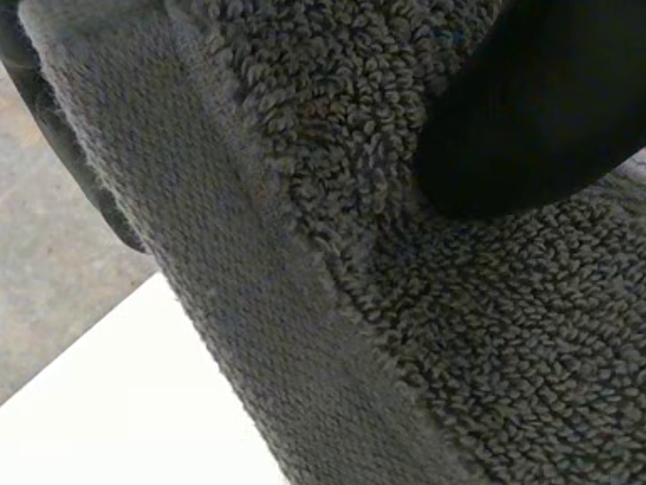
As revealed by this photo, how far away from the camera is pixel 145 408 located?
337mm

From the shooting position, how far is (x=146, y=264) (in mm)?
539

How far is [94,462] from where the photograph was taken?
1.067 ft

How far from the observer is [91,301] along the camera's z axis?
20.98 inches

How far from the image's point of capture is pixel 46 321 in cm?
52.6

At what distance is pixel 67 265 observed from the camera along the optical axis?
523mm

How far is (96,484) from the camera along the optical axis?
0.305 m

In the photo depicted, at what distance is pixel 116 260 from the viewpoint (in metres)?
0.533

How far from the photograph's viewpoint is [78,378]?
45.2 cm
